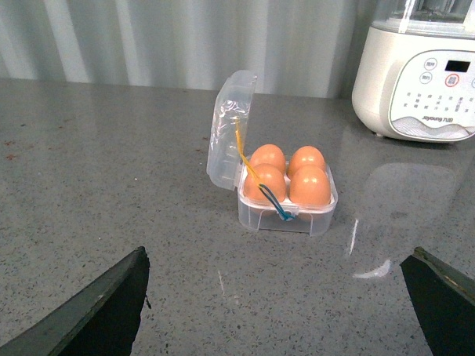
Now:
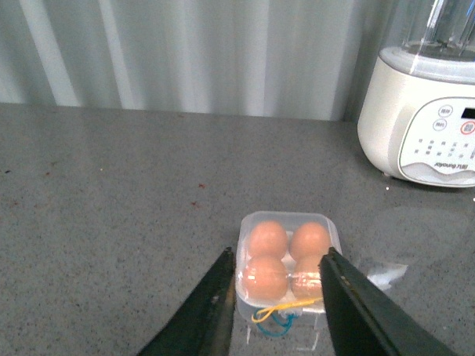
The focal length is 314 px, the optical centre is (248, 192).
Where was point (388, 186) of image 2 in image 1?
[380, 143]
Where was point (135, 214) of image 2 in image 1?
[143, 156]
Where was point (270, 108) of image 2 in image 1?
[269, 87]
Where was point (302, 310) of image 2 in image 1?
[298, 210]
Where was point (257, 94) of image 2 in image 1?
[258, 70]
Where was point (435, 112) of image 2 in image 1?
[421, 65]
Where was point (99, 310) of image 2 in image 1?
[110, 218]
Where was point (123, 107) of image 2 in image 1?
[130, 84]
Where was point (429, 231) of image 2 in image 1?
[418, 174]
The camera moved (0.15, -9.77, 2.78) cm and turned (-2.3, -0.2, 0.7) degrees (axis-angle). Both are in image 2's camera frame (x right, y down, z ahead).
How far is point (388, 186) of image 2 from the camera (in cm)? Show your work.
Match in image 1: (380, 143)
Lens distortion: small
Without the rotation = (380, 143) rotated by (2.3, 0.2, -0.7) degrees = (382, 128)
Parallax in y = 128 - 186 = -58 px
Pixels from centre = 128 - 192 = -64 px
Depth = (focal length * move down - pixels from centre * move ahead) / parallax = (314 * (-9.77) - (-64) * 2.78) / (-58) = (-3067.78 - (-177.92)) / (-58) = -2889.86 / (-58) = 49.8 cm
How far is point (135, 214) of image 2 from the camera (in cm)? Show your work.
Match in image 1: (143, 156)
Lens distortion: small
Without the rotation = (143, 156) rotated by (2.3, 0.2, -0.7) degrees = (143, 145)
Parallax in y = 145 - 214 = -69 px
Pixels from centre = 145 - 192 = -47 px
Depth = (focal length * move down - pixels from centre * move ahead) / parallax = (314 * (-9.77) - (-47) * 2.78) / (-69) = (-3067.78 - (-130.66)) / (-69) = -2937.12 / (-69) = 42.6 cm
